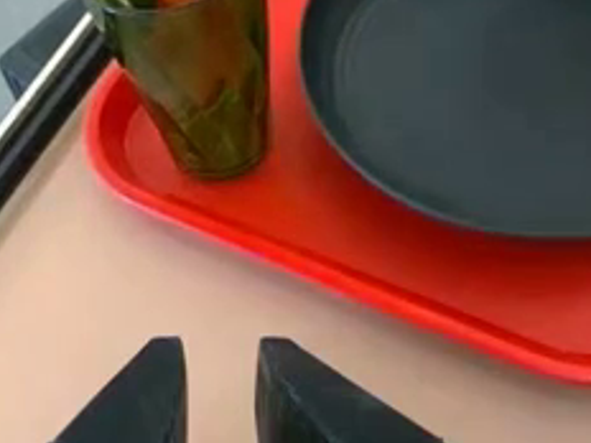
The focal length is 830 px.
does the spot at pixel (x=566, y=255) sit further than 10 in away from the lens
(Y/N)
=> Y
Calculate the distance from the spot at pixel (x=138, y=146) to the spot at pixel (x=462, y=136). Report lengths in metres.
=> 0.191 m
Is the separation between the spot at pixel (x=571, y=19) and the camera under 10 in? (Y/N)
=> N
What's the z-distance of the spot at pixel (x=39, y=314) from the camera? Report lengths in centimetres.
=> 46.3 cm
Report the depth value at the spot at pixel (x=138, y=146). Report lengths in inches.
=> 20.2 in
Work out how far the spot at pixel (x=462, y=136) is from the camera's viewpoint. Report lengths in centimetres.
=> 48.6 cm
